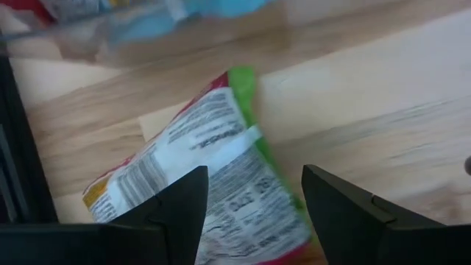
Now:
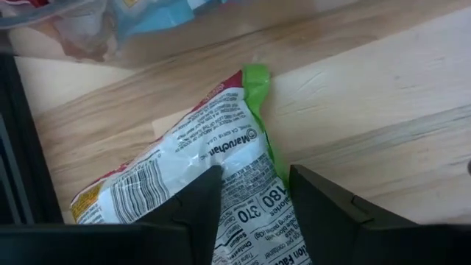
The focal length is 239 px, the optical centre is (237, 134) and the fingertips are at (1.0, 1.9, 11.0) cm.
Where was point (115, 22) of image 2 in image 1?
[107, 31]
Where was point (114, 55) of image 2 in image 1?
[105, 57]
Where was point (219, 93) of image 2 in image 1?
[208, 93]
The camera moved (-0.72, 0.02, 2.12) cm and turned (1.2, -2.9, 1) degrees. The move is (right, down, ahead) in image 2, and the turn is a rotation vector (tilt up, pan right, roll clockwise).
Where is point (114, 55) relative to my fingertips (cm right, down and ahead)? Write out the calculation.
Match in image 1: (105, 57)
Lens distortion: small, but the parallax is too slight for a reliable depth
Estimated depth ≈ 15.4 cm
Right of the camera = (x − centre x) × depth ÷ focal length = (114 − 237) × 15.4 ÷ 239 = -7.9 cm
Down from the camera = (y − centre y) × depth ÷ focal length = (55 − 134) × 15.4 ÷ 239 = -5.1 cm
From the fingertips = (right, down, depth) − fingertips = (-7.9, -5.1, 15.4) − (1.0, 1.9, 11.0) = (-8.9, -7.0, 4.4) cm
If I closed now, would that point be between the fingertips? no
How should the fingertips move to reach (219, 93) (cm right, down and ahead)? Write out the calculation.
Match in image 1: (208, 93)
Lens distortion: small
With the camera's turn undone = (208, 93) rotated by (-1.2, 2.9, -1) degrees = (220, 99)
Parallax in y = 99 − 93 = 6 px, too small to triangulate
Estimated depth ≈ 11.2 cm
Right of the camera = (x − centre x) × depth ÷ focal length = (219 − 237) × 11.2 ÷ 239 = -0.8 cm
Down from the camera = (y − centre y) × depth ÷ focal length = (93 − 134) × 11.2 ÷ 239 = -1.9 cm
From the fingertips = (right, down, depth) − fingertips = (-0.8, -1.9, 11.2) − (1.0, 1.9, 11.0) = (-1.8, -3.8, 0.2) cm
If I closed now, would that point be between the fingertips? no
